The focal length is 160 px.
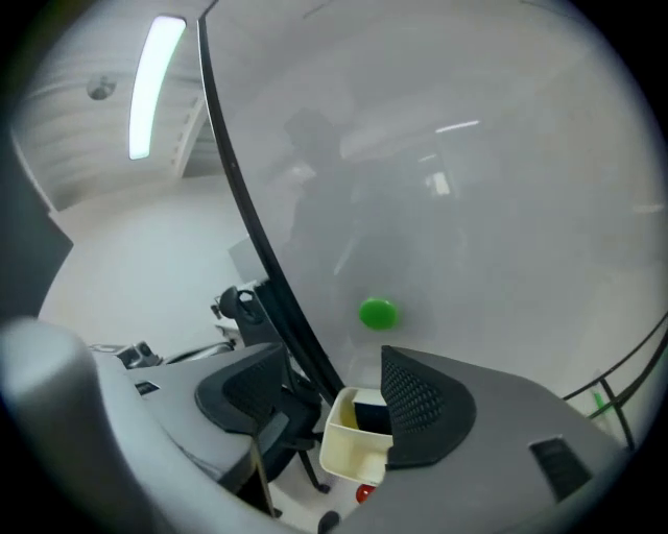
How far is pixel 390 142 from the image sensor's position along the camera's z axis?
0.295 ft

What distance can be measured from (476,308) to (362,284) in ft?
0.338

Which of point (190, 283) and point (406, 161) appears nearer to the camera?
point (406, 161)

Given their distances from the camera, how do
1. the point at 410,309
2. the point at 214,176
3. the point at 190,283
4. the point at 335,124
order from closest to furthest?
the point at 335,124 → the point at 410,309 → the point at 190,283 → the point at 214,176

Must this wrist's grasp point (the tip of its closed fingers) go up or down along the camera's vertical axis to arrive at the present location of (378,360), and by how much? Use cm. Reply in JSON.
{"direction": "down", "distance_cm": 5.5}

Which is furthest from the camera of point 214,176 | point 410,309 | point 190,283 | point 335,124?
point 214,176

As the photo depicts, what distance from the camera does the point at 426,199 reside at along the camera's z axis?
0.313ft

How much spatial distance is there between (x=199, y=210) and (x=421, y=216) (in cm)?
281.1

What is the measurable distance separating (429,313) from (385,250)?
6.8 centimetres

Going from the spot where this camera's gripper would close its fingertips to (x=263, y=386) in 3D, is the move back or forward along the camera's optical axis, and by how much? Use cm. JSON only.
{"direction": "back", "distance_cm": 3.8}

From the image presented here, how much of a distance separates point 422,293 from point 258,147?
0.206 meters

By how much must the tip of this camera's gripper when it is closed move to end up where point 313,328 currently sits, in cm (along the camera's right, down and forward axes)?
(-1.6, 2.1, 7.2)

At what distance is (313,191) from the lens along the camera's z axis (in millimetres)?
126

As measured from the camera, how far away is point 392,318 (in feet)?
0.433

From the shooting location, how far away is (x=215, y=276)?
1.939 metres

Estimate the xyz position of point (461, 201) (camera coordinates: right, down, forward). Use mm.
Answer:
(87, -43, 86)

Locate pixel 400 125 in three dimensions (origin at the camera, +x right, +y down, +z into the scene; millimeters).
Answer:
(46, -96, 83)

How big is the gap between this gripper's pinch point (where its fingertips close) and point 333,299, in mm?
54

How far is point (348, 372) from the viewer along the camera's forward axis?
0.615 feet

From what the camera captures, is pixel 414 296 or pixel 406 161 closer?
pixel 406 161

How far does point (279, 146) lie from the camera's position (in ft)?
0.398

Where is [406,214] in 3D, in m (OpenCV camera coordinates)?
(0.052, -0.037, 0.104)

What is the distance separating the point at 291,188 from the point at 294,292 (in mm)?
106

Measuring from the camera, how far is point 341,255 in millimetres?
137

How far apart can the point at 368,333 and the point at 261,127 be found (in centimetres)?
23.5

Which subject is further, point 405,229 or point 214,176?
point 214,176

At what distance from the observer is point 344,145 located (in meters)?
0.102
